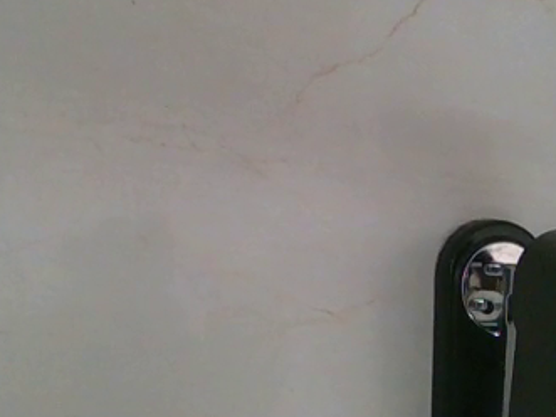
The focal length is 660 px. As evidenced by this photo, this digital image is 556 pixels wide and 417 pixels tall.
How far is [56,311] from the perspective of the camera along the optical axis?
182 mm

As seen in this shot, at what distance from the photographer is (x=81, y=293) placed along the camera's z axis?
183 mm

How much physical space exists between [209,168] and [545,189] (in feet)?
0.37

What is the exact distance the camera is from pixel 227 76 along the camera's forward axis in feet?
0.65

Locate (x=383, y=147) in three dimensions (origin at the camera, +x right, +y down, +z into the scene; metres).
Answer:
(0.033, -0.019, 0.206)

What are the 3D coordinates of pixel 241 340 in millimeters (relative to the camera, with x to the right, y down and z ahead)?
(-11, 38, 193)

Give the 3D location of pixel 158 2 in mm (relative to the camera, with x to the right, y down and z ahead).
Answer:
(-35, -60, 193)

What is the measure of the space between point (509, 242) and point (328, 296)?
0.06m

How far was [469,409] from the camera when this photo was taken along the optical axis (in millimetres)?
196

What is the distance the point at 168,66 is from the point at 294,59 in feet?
0.12

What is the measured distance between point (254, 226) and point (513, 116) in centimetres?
9.4

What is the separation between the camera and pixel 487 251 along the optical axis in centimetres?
20.1

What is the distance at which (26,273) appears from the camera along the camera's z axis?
0.592 ft

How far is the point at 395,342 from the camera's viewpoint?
8.01 inches

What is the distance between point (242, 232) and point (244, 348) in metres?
0.03

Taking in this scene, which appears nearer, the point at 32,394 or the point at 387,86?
the point at 32,394

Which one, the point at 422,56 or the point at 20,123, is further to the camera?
the point at 422,56

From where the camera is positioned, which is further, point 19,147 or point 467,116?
point 467,116

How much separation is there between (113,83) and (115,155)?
0.02m

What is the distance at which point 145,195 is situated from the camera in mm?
189

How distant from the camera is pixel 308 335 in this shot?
0.20 m
